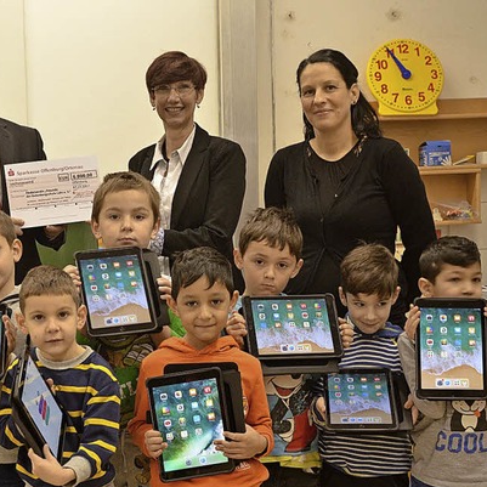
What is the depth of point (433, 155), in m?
4.965
